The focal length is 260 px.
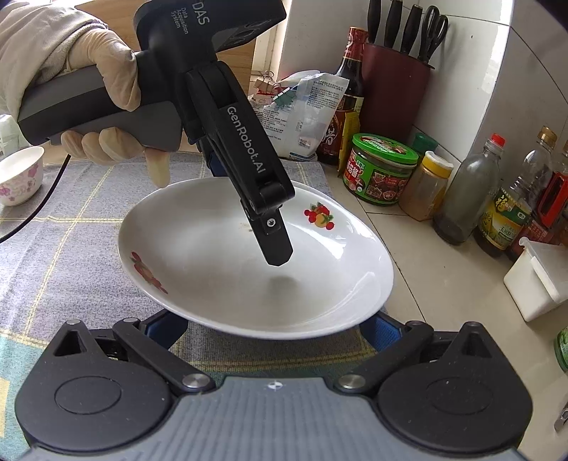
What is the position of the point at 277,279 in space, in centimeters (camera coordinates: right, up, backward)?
(0.2, -2.4, -17.0)

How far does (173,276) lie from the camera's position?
0.15 metres

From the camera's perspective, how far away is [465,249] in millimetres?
330

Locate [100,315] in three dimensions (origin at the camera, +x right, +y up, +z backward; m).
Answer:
(-0.143, -0.059, -0.178)

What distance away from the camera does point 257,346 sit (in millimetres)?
188

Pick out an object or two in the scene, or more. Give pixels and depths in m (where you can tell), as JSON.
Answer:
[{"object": "small flowered bowl", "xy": [18, 177]}, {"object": "knife block", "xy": [394, 89], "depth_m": 0.354}]

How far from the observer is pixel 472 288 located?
0.889 feet

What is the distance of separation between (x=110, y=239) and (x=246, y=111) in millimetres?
211

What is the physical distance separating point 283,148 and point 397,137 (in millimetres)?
210

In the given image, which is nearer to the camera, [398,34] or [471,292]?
[471,292]

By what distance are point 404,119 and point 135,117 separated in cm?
43.0

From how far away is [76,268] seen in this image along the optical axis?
0.20 metres

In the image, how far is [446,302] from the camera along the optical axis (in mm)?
249

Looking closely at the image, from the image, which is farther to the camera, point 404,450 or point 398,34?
point 398,34

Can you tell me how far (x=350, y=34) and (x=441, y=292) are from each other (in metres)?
0.39

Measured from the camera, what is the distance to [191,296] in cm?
14.1

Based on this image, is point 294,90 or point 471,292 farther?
point 294,90

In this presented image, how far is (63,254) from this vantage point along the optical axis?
0.21 meters
